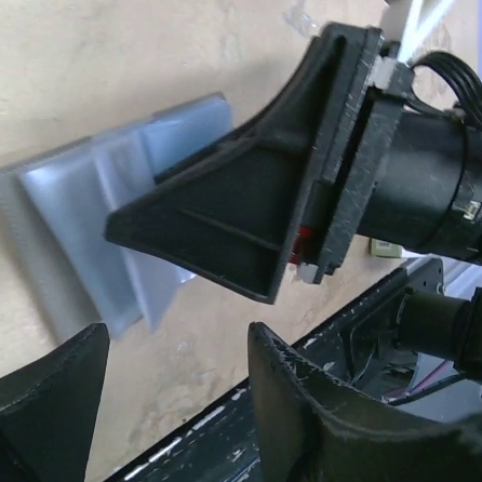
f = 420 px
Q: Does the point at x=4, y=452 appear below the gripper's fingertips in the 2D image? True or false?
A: true
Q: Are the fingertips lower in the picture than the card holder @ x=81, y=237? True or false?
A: true
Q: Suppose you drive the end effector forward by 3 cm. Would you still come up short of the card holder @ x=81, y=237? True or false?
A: true
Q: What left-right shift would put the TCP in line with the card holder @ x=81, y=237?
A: left by 5.2 cm
